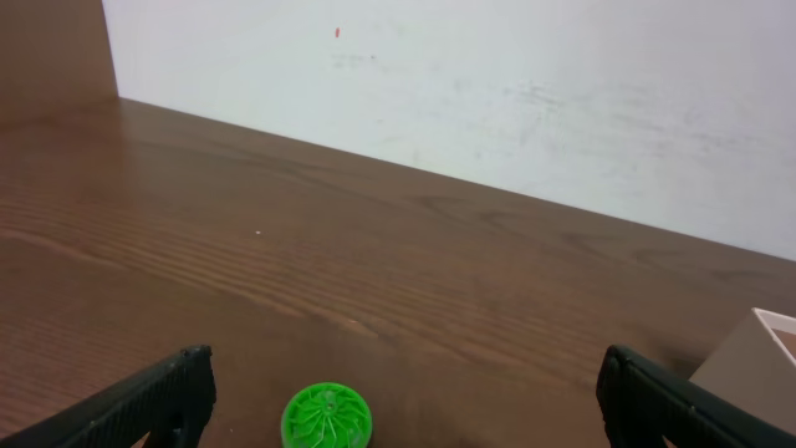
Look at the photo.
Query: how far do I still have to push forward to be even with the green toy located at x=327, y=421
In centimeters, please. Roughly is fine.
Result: 8 centimeters
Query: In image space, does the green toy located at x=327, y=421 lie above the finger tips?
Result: nope
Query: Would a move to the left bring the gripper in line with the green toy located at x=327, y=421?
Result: yep
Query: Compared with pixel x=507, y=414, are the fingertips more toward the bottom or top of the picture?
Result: top
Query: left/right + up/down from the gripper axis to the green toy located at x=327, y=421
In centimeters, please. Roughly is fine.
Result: left by 4 centimeters; down by 13 centimeters
